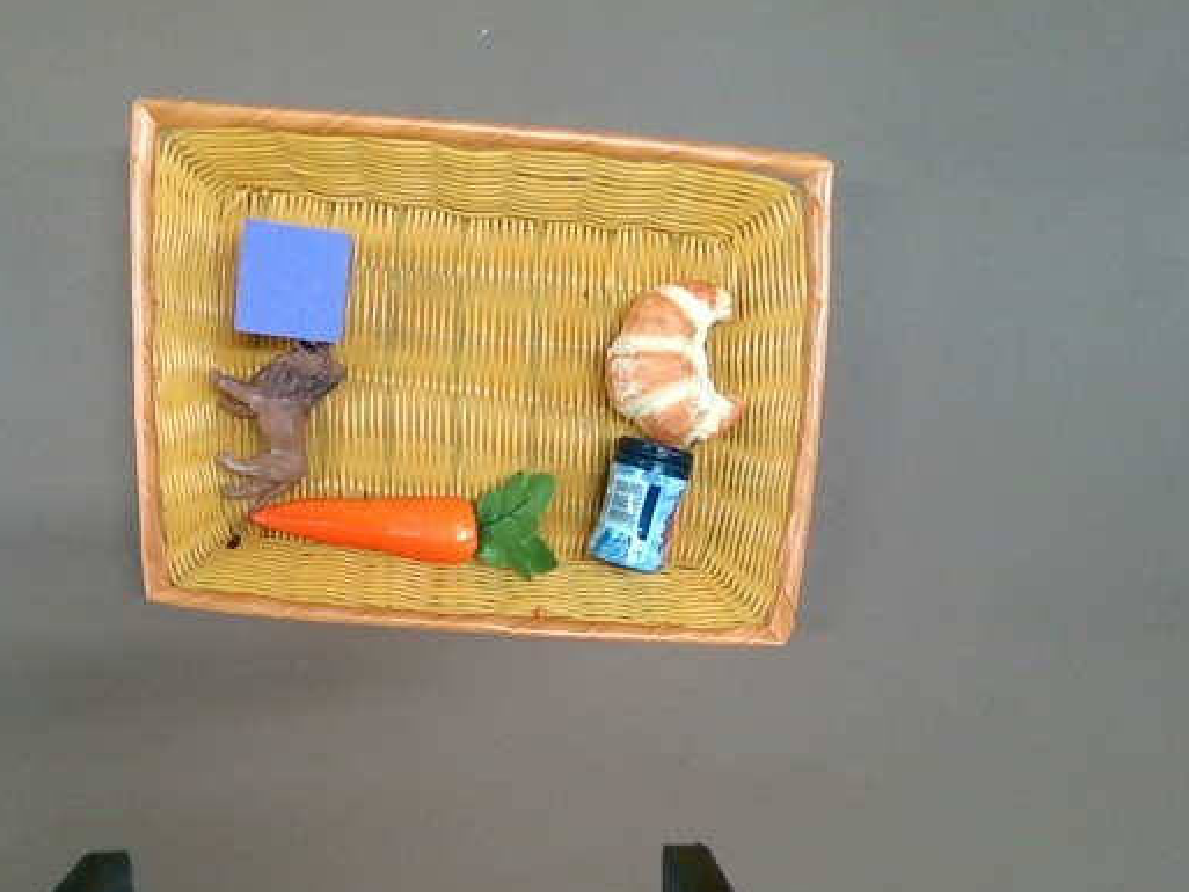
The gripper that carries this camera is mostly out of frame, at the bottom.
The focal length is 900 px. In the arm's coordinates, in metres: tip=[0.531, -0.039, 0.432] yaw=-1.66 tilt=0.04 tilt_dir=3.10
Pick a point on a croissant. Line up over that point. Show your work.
Croissant: at (659, 385)
Going straight down, the gripper lands at: (436, 532)
Offset right in the image ≈ 0.133 m
Offset up in the image ≈ 0.087 m
Image right, in the arm's axes = (cos(yaw), sin(yaw)) = (cos(-1.66), sin(-1.66)) = (-0.089, -0.996)
Image up, in the arm's axes = (-sin(yaw), cos(yaw)) = (0.996, -0.089)
Move = offset right × image right + offset up × image up = 0.133 × (-0.089, -0.996) + 0.087 × (0.996, -0.089) = (0.075, -0.140) m
Goal = tip + move = (0.531, -0.039) + (0.075, -0.140) = (0.606, -0.179) m
Length of the move = √(0.075² + (-0.140)²) = 0.159 m
Lined up already (within 0.02 m)? 0.159 ≥ 0.02, so no
